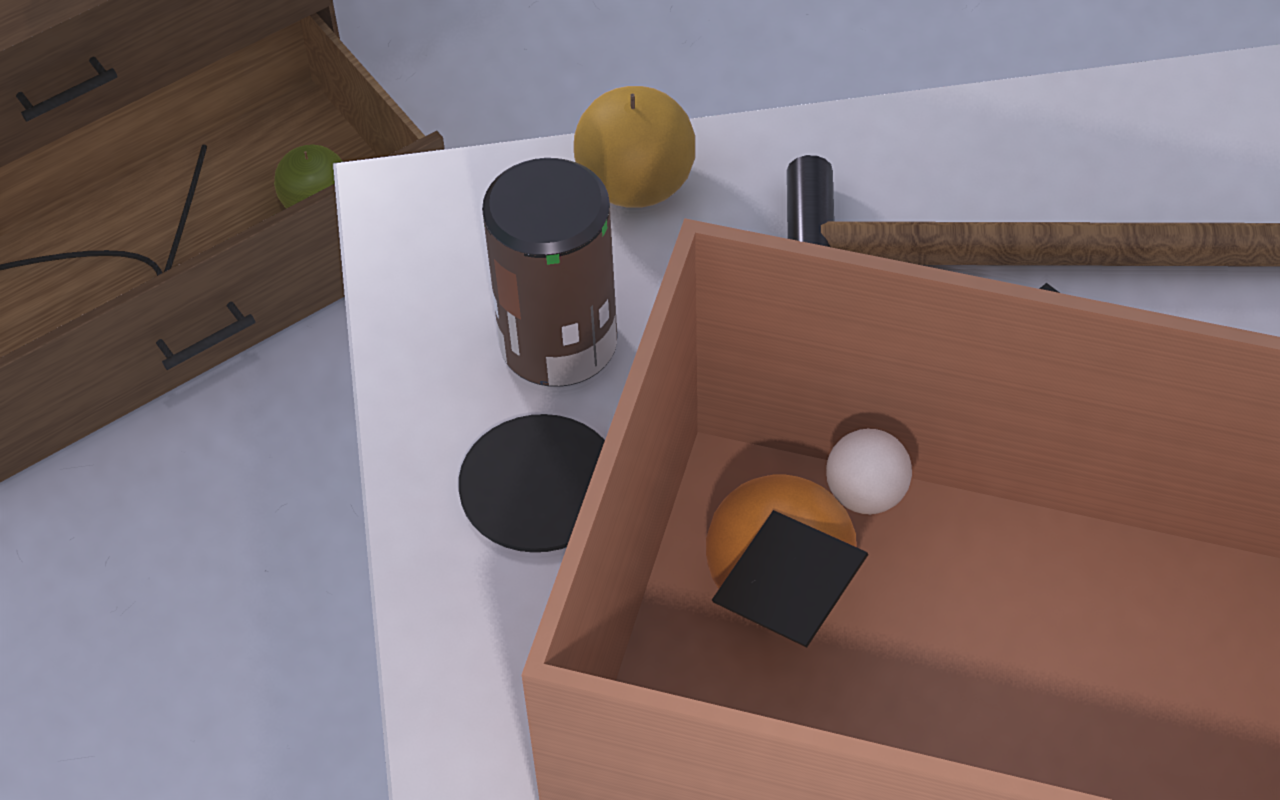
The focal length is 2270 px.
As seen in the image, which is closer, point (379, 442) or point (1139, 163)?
point (379, 442)

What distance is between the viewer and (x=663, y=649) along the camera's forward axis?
115.1 centimetres

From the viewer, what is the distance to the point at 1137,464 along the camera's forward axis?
1.143 m

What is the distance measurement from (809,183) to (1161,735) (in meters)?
0.378

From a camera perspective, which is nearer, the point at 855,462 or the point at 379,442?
the point at 855,462

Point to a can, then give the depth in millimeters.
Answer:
(551,270), 1167 millimeters

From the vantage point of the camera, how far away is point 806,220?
4.216 feet

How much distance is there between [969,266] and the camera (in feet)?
4.252

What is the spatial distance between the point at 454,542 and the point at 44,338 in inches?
44.77

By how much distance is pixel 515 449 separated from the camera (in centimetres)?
122.5

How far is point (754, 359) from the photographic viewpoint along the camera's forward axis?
116.3 cm

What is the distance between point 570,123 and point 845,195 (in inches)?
50.89

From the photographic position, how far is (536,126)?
2.590 metres

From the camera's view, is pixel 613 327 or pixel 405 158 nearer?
pixel 613 327

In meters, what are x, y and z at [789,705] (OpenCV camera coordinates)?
(0.074, 0.152, 1.131)

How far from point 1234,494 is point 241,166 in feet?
5.346

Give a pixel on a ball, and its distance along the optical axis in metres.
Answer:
(869, 471), 1.118 metres

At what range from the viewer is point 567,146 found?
1.358 meters

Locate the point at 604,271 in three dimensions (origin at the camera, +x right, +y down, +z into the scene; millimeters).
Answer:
(-19, -68, 1195)
